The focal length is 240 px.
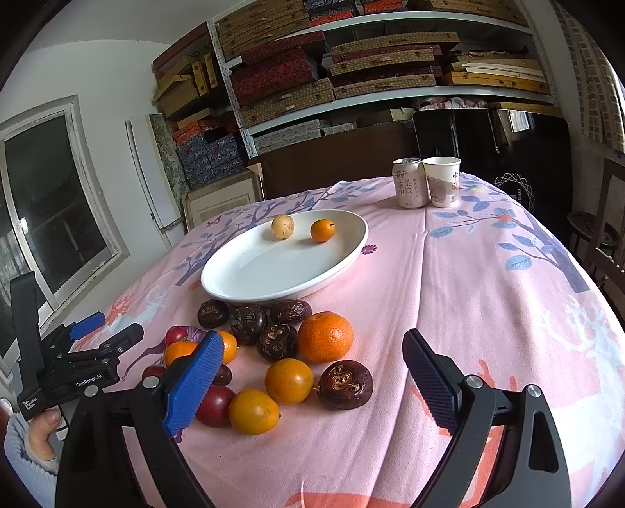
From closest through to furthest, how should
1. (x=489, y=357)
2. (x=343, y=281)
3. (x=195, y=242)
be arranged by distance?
1. (x=489, y=357)
2. (x=343, y=281)
3. (x=195, y=242)

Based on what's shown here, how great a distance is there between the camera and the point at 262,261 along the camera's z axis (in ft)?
1.278

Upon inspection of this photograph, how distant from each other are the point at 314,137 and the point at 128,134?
48.21 inches

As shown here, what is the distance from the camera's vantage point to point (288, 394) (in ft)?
0.512

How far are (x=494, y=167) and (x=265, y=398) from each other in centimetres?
128.7

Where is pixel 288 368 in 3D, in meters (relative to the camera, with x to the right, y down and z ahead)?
(-0.019, 0.076, 0.168)

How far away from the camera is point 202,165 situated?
1.450m

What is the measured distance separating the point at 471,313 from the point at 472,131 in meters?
1.095

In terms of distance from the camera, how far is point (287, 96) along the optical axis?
1031 millimetres

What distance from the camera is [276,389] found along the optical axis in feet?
0.518

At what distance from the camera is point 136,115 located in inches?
41.40

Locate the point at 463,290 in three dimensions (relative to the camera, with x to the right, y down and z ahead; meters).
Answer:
(0.153, 0.024, 0.213)

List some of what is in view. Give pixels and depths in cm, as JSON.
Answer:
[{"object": "white plate", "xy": [234, 285], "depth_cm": 34.0}, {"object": "paper cup", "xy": [442, 181], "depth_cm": 35.5}, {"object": "small orange", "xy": [322, 229], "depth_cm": 36.8}, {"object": "yellow fruit", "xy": [282, 227], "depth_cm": 42.7}, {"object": "drink can", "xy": [408, 183], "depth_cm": 39.6}]

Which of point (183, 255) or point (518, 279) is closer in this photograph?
point (518, 279)

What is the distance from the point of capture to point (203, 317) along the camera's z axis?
276 mm

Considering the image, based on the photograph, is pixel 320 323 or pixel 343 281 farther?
pixel 343 281

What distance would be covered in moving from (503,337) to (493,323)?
0.018m

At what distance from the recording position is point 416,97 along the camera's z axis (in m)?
0.951
